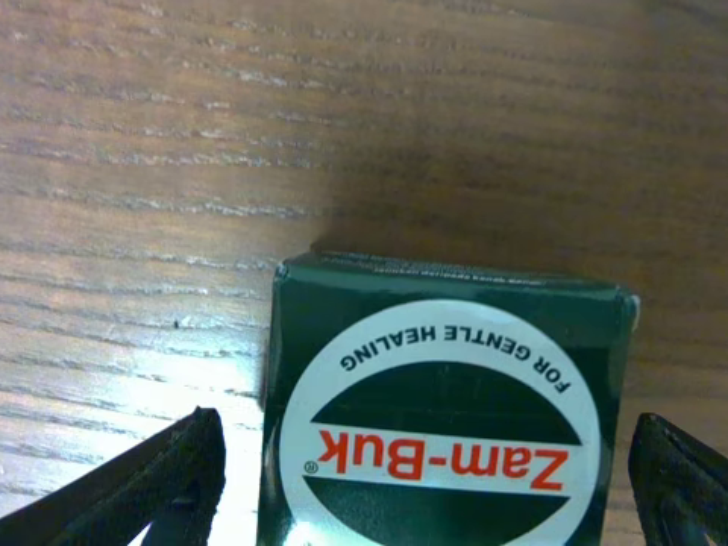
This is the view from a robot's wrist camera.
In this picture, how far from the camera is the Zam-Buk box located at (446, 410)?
about 8.2 centimetres
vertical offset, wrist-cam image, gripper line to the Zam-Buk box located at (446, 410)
1.6 centimetres up
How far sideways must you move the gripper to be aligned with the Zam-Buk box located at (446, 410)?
0.4 centimetres right
